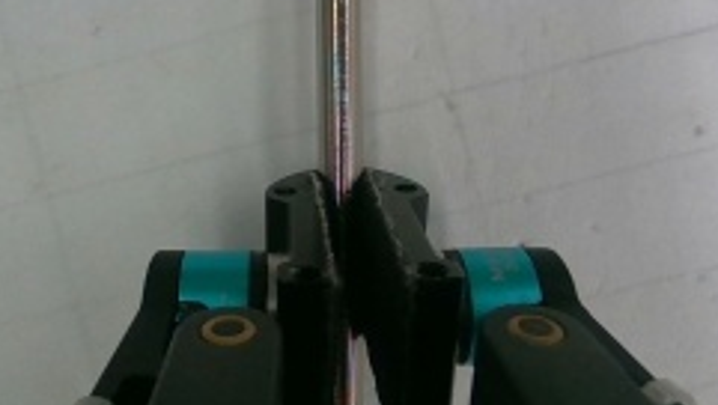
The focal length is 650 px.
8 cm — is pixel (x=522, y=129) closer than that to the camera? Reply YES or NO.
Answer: NO
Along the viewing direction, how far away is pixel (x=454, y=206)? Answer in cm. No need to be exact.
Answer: about 11 cm
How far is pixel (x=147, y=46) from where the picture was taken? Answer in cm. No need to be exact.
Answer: about 11 cm
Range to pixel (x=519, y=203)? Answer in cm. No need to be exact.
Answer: about 11 cm
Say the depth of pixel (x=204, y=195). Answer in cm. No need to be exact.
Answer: about 11 cm
